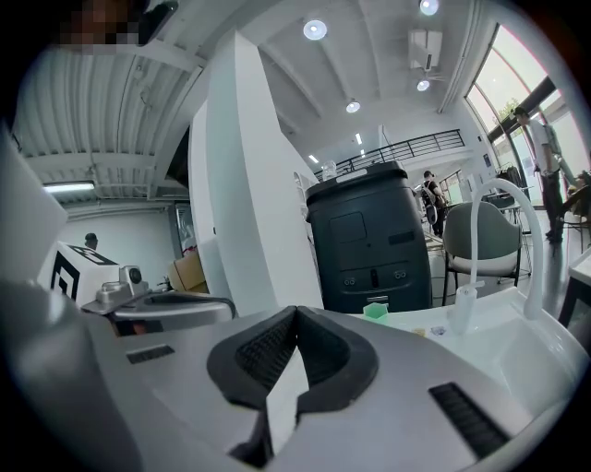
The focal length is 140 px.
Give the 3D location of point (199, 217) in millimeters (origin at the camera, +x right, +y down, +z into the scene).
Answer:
(-836, -156, 1032)

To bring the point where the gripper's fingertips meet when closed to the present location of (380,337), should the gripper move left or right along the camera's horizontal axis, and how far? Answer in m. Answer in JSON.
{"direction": "right", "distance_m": 0.046}

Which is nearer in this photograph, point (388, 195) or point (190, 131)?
point (388, 195)

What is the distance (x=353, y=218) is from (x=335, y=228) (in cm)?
9.0

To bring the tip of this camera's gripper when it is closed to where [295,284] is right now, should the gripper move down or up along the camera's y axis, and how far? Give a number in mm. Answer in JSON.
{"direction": "down", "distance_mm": 93}

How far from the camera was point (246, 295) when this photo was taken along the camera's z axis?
0.38 metres

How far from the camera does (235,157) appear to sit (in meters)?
0.34

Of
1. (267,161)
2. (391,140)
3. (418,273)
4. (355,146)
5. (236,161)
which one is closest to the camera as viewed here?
(236,161)

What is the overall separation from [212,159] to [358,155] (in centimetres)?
662.2

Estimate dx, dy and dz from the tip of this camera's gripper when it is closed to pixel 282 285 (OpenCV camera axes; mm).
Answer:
(-33, 77, 242)

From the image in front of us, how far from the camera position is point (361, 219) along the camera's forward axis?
0.57 metres

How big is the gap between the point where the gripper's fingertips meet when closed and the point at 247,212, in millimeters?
278

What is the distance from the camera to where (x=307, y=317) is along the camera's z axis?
3.43 inches

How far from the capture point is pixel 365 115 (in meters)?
4.15

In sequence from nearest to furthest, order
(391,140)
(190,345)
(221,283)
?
(190,345), (221,283), (391,140)

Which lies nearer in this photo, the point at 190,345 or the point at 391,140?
the point at 190,345

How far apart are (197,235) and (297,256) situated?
1.02 metres

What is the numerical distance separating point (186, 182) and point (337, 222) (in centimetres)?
293.3

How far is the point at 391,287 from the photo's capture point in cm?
53.3

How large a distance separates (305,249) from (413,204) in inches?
20.51

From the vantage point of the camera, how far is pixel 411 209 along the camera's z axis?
1.639 feet

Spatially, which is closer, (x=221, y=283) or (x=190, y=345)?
(x=190, y=345)

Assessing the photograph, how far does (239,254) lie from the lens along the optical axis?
0.37 metres

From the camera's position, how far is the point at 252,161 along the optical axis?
342 millimetres

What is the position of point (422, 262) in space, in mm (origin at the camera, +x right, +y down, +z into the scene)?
(553, 119, 488)

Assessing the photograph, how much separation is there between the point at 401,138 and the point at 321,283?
6686mm

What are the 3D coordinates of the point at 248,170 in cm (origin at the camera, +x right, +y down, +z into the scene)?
(-12.5, -16.8, 32.6)
